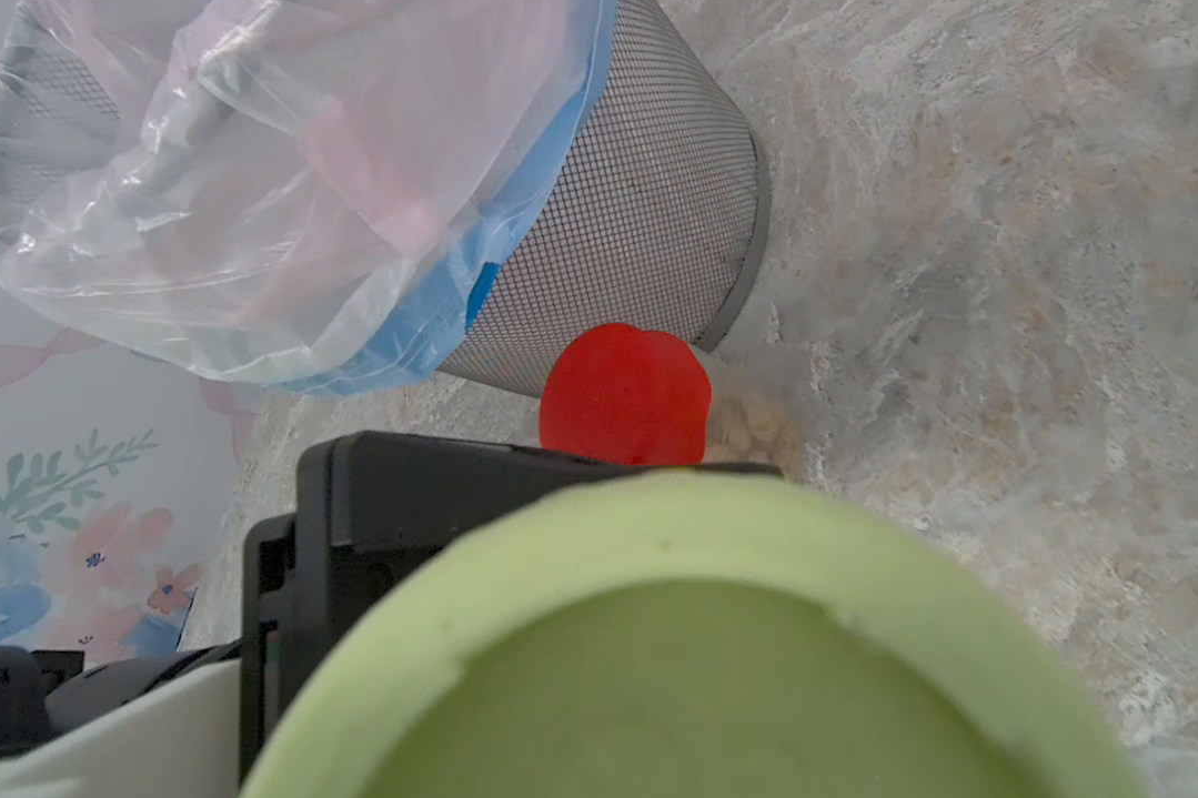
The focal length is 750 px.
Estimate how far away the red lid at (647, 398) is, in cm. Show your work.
Real size ≈ 6.8 cm
Opposite edges: (549, 379), (708, 411)
Size in the image = √((708 − 549)² + (411 − 379)²) = 162 px
Distance from the camera = focal length × real size / size in the image = 750 × 6.8 / 162 = 31.5 cm
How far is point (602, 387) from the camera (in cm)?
30.0
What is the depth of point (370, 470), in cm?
13.3
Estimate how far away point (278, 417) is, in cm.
65.9
